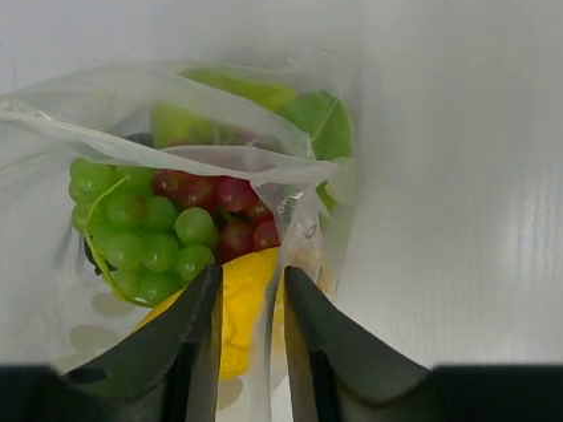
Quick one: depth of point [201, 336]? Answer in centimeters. I'd estimate 10.0 centimeters.
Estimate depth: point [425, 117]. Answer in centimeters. Estimated at 30.7 centimeters.
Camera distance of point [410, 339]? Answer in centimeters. I'd say 31.8 centimeters.
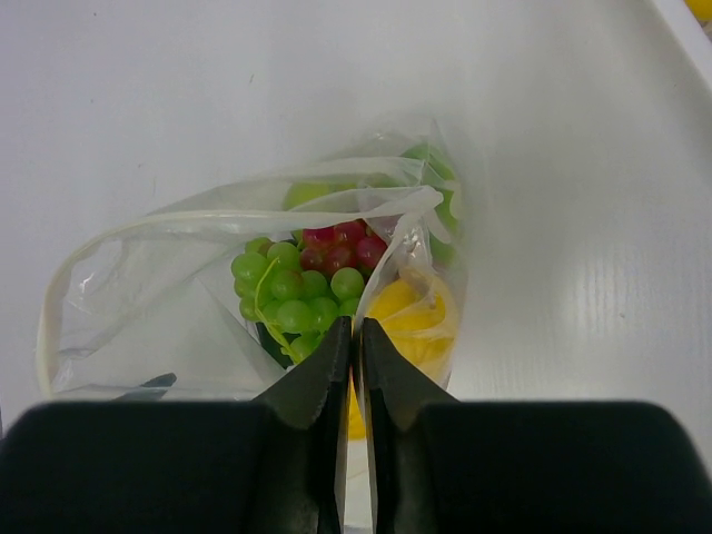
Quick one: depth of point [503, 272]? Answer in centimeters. I'd estimate 30.7 centimeters.
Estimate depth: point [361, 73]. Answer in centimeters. Estimated at 34.5 centimeters.
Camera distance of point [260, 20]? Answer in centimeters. I'd say 38.3 centimeters.
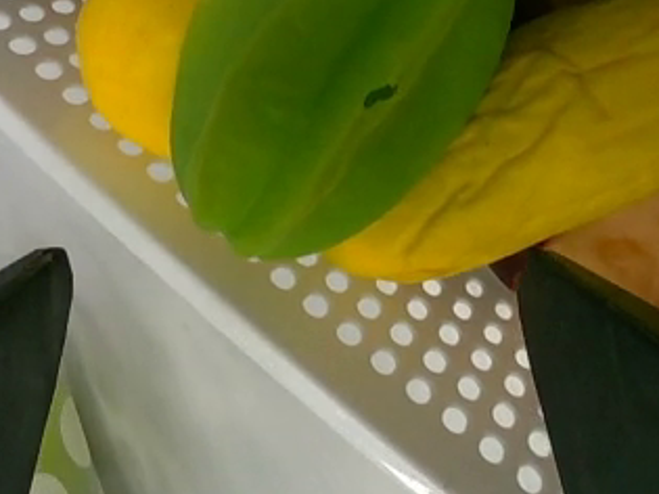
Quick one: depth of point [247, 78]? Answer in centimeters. I'd estimate 15.5 centimeters.
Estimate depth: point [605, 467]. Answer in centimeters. Estimated at 11.4 centimeters.
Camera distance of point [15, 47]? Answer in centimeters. I'd say 23.4 centimeters.
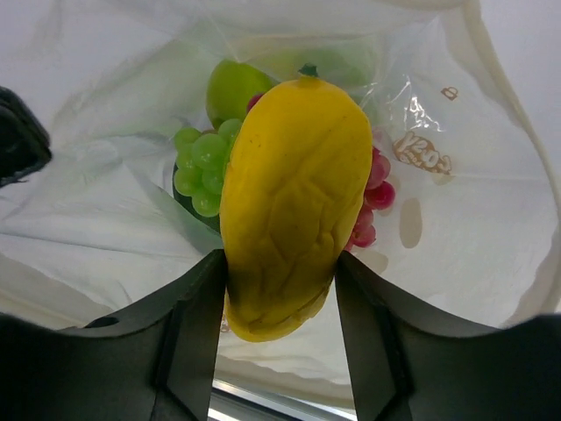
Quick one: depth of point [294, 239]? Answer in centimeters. I'd estimate 11.9 centimeters.
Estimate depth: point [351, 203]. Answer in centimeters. Estimated at 12.0 centimeters.
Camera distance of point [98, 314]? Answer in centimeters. I'd say 36.0 centimeters.
